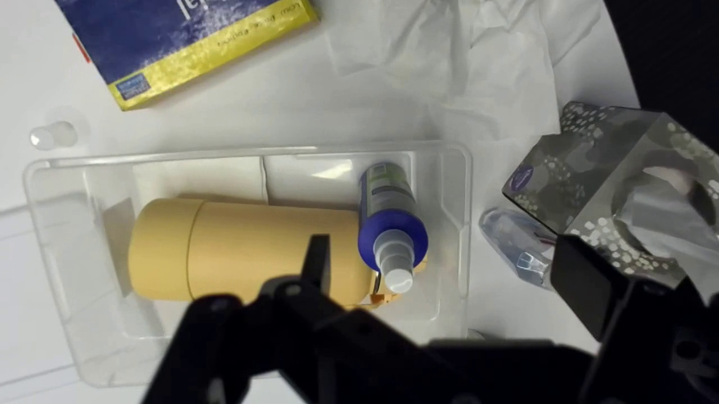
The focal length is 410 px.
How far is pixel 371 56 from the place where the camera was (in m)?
0.39

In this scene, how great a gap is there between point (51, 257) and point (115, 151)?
126 mm

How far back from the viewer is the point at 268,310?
11.3 centimetres

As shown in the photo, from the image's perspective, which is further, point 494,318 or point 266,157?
point 494,318

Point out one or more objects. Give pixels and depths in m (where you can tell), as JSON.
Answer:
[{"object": "yellow flask", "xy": [252, 247], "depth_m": 0.353}, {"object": "blue bottle", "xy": [388, 220], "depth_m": 0.288}, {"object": "clear pump bottle", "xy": [514, 247]}]

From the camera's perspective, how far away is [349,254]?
358 mm

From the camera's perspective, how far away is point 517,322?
0.49 metres

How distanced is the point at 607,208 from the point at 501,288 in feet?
0.64

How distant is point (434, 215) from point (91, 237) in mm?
315

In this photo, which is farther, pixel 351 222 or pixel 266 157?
pixel 266 157

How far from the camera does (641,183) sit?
0.30 metres

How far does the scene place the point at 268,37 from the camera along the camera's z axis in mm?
341

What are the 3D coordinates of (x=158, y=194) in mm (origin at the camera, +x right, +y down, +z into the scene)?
(-206, -9, 417)

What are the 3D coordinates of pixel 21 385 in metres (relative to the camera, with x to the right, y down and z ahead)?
(-0.401, 0.215, 0.486)

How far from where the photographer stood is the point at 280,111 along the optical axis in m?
0.40

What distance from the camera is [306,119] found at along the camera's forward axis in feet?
1.34

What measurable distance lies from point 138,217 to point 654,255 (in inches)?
16.62
